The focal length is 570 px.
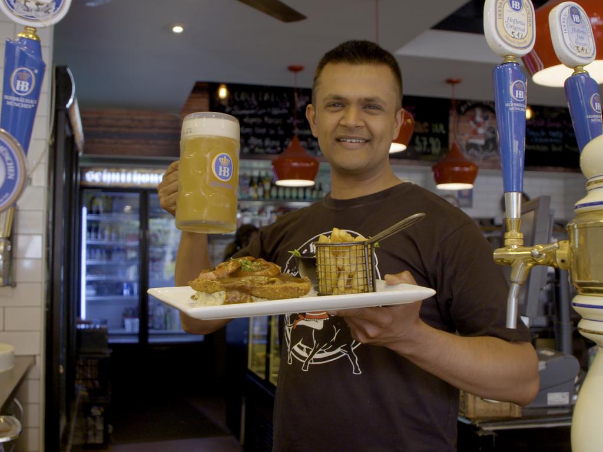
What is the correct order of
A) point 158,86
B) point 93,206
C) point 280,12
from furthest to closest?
point 93,206
point 158,86
point 280,12

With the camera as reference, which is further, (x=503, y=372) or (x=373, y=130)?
(x=373, y=130)

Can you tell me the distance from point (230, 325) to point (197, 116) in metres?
4.38

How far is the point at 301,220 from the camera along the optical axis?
171 centimetres

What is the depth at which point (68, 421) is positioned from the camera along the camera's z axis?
14.8 ft

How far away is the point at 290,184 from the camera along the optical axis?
5.30m

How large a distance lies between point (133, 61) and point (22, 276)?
8.52ft

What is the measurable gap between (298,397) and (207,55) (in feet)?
13.3

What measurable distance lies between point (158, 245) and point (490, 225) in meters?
4.32

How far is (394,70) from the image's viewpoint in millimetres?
1596

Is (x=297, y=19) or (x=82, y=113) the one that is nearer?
(x=297, y=19)

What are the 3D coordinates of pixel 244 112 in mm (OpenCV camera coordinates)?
(-644, -1272, 6449)

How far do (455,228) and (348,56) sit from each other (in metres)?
0.55

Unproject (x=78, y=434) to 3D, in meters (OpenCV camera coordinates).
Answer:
(-1.88, 1.76, 4.85)

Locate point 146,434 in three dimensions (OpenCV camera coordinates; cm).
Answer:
(-134, 180, 496)

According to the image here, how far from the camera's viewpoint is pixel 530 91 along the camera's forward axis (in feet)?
20.1

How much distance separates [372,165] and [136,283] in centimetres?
630

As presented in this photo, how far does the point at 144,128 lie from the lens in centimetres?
669

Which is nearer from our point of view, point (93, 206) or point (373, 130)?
point (373, 130)

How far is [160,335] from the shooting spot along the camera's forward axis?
7.37 m

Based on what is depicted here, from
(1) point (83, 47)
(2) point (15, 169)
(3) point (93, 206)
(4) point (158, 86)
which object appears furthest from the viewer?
(3) point (93, 206)

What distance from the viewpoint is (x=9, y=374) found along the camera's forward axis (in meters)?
2.48

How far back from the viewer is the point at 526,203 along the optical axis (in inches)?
101
